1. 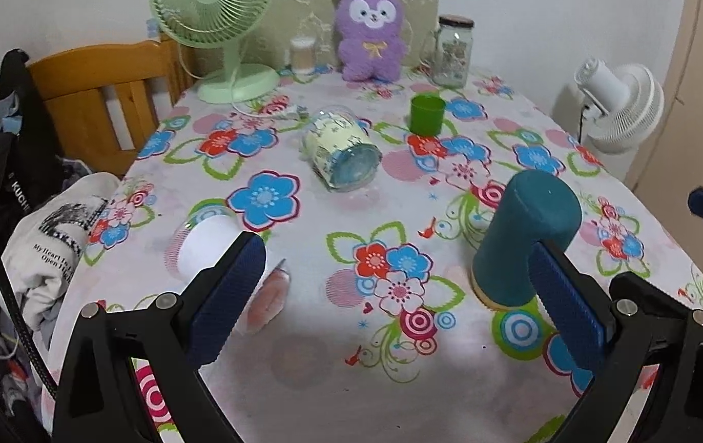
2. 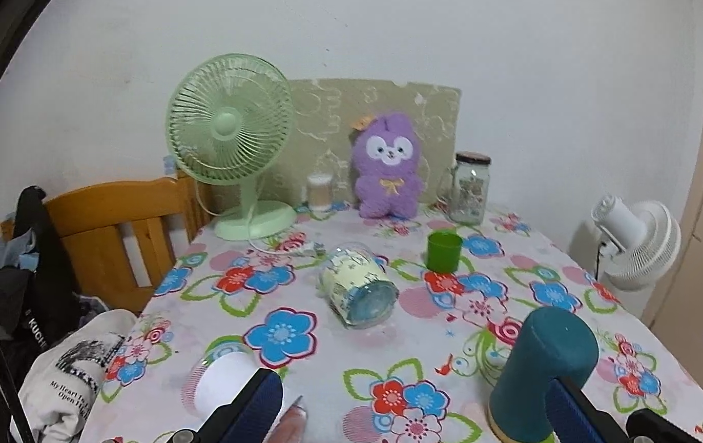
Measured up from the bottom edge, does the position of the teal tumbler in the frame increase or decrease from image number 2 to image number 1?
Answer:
increase
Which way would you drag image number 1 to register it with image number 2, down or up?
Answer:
down
